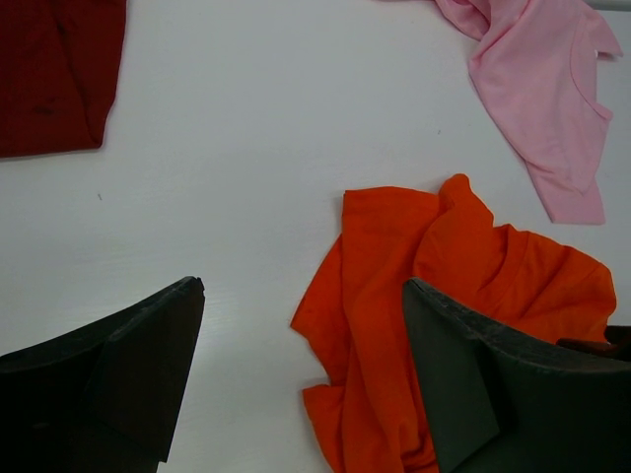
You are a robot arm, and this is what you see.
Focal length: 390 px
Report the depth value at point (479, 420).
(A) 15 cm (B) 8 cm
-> (B)
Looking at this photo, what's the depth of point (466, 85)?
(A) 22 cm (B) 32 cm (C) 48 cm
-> (C)
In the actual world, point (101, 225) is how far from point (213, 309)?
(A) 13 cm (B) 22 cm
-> (A)
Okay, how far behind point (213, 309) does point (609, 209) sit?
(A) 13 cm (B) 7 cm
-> (A)
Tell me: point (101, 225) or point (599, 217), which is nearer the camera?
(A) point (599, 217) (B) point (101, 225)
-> (B)
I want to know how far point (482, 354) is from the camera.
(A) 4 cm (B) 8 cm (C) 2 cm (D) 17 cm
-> (B)
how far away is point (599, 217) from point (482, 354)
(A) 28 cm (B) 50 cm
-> (B)
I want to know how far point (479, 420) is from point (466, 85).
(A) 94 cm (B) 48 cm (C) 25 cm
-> (B)
